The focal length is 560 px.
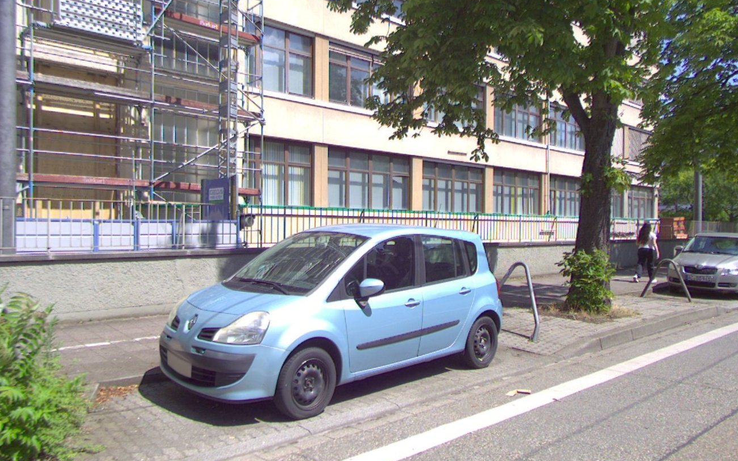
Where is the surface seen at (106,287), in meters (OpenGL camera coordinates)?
(-3.80, -0.79, -7.90)

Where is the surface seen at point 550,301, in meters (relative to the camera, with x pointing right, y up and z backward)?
(3.25, -1.24, -10.49)

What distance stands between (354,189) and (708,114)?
517 inches

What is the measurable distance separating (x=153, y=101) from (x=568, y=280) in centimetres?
964

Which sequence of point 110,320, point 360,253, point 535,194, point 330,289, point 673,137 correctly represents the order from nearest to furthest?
point 330,289 → point 360,253 → point 110,320 → point 673,137 → point 535,194

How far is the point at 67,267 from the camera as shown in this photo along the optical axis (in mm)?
7529

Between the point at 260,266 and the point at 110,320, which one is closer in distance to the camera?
the point at 260,266

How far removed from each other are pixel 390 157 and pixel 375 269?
63.7 ft

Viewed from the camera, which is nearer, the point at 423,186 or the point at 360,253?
the point at 360,253

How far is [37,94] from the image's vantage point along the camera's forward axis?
12.5 metres

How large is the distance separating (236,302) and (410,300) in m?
1.69

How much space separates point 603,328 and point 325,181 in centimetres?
1541

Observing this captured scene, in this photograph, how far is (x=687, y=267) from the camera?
546 inches

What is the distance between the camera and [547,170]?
34521mm

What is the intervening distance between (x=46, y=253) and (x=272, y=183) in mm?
14164

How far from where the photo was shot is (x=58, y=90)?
39.5 feet

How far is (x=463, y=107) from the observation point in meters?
12.1

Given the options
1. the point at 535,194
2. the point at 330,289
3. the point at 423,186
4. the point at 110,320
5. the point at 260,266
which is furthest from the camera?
the point at 535,194

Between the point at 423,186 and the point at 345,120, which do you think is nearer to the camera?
the point at 345,120

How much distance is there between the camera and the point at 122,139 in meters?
13.7

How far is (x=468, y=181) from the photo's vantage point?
29.8m

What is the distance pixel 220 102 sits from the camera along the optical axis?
12.4 meters

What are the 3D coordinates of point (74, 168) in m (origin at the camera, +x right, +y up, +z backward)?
(-7.13, 1.43, -13.14)
